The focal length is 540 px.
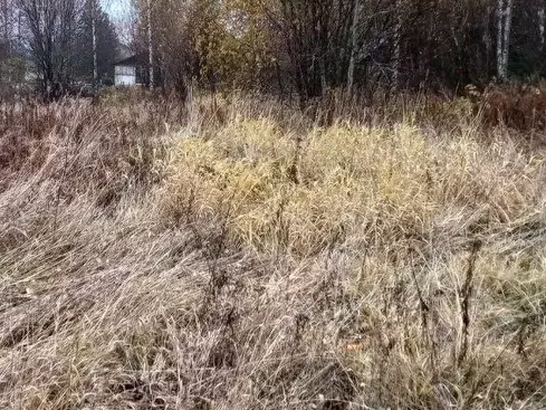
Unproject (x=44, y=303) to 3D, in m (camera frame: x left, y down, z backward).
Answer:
(1.23, 0.52, -2.87)

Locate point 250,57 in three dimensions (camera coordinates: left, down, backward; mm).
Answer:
(515, -3288, -11824)

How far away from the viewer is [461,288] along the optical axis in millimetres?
3005

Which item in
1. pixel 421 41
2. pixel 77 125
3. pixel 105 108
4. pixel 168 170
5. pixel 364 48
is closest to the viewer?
pixel 168 170

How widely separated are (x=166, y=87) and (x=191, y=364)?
11.4 metres

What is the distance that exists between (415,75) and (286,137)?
9431mm

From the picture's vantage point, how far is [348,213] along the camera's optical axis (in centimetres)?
398

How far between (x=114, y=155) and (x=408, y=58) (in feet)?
35.4

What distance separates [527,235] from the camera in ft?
13.9

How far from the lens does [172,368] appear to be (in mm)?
2504

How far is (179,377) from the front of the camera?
239cm

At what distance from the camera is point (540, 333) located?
2.96 meters

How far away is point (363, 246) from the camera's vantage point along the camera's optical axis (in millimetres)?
3777

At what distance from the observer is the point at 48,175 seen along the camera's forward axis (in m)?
4.51

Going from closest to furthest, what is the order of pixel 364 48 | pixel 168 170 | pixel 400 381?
pixel 400 381, pixel 168 170, pixel 364 48

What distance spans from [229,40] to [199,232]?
9.72m

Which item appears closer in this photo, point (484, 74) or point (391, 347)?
point (391, 347)

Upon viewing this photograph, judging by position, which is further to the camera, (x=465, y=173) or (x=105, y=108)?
(x=105, y=108)

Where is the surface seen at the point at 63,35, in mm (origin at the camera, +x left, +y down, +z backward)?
(5639, -4547, -13570)

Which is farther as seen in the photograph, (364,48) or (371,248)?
(364,48)

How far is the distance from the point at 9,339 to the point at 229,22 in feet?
38.9

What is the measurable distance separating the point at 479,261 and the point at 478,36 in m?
15.3

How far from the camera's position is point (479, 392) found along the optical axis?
2.52 meters
